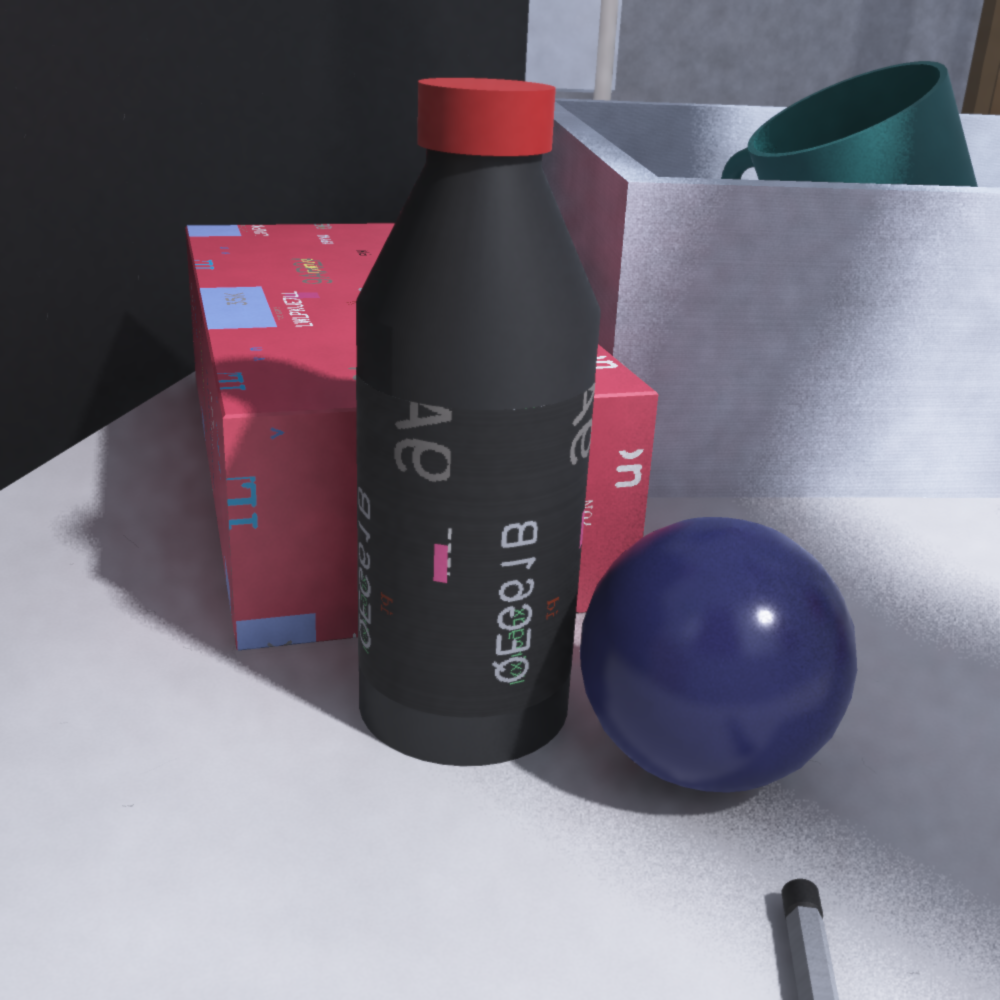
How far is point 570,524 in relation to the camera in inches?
10.88

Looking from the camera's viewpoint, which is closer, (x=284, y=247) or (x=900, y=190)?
(x=900, y=190)

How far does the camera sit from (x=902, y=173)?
480mm

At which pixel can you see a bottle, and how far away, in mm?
(473, 438), 253 mm

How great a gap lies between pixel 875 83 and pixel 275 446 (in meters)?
0.375

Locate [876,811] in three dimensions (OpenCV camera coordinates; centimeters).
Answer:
(9.3, 7.7, 28.1)

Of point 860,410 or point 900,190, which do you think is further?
point 860,410

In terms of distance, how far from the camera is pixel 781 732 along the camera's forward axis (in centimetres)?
25.3

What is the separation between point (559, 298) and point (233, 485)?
11.3 centimetres

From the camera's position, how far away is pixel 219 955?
0.231 metres

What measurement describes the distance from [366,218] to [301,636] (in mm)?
635

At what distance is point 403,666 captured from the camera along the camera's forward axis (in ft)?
0.927

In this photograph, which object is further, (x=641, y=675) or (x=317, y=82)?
(x=317, y=82)

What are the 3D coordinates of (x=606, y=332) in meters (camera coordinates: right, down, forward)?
(0.040, -0.064, 0.435)

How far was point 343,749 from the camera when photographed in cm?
29.4

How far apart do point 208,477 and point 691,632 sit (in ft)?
0.828

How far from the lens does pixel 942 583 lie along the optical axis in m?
0.393

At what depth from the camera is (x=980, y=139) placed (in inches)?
27.14
